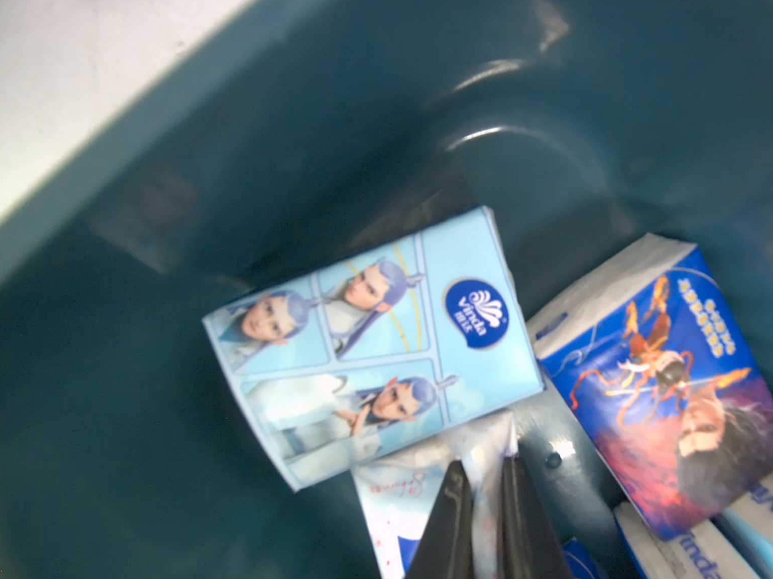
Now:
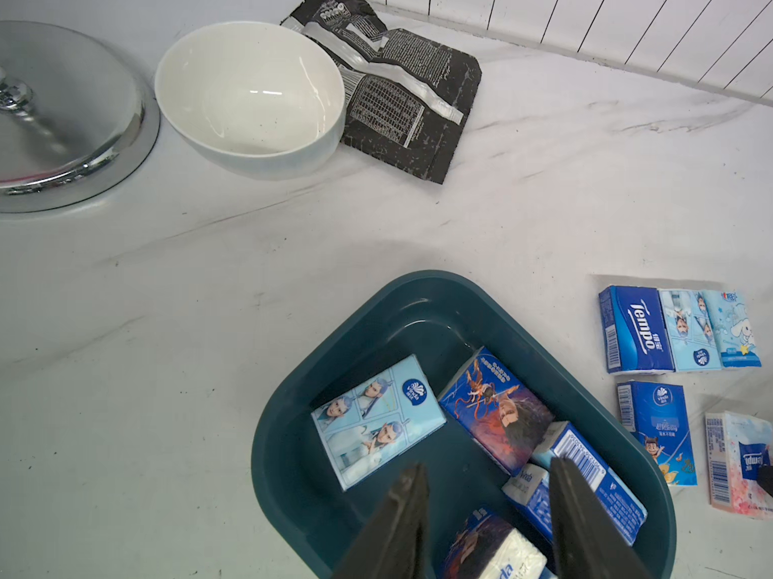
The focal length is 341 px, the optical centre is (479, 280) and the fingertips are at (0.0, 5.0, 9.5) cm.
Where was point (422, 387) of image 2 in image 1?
[498, 307]
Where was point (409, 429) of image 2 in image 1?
[453, 397]
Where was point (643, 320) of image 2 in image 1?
out of view
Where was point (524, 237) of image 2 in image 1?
out of view
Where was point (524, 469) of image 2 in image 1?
[694, 537]
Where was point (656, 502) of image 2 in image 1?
out of view
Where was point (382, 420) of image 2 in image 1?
[388, 370]
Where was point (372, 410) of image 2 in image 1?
[362, 342]
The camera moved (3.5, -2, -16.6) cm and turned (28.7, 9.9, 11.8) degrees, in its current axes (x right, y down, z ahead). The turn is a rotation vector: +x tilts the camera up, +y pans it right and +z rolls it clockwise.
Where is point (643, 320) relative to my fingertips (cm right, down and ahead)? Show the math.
In image 1: out of view, so can't triangulate
Estimated depth ≈ 30.1 cm
Right of the camera ≈ 14.4 cm
Down from the camera ≈ 3.3 cm
Offset = (right, down, depth) - fingertips = (14.4, 3.3, 30.1) - (0.0, 5.0, 9.5) = (14.4, -1.7, 20.6) cm
Between the fingers? no
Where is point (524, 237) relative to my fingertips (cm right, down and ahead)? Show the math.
In image 1: out of view, so can't triangulate
Estimated depth ≈ 33.1 cm
Right of the camera ≈ 4.4 cm
Down from the camera ≈ -4.0 cm
Offset = (right, down, depth) - fingertips = (4.4, -4.0, 33.1) - (0.0, 5.0, 9.5) = (4.4, -9.0, 23.6) cm
Between the fingers? no
